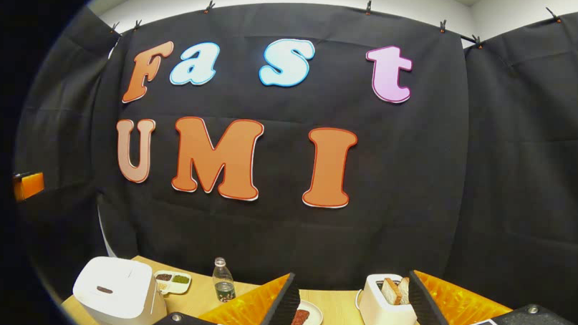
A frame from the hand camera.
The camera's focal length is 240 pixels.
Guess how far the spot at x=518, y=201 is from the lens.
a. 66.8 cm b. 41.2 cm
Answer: b.
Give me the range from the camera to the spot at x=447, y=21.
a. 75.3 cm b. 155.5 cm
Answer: a.
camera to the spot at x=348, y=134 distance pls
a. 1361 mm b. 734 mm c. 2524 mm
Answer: b.
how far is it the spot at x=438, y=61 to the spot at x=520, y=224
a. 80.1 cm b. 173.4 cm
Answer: a.
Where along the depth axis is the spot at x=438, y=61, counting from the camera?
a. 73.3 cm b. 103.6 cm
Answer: a.
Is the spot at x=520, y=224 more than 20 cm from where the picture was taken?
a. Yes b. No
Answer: a.
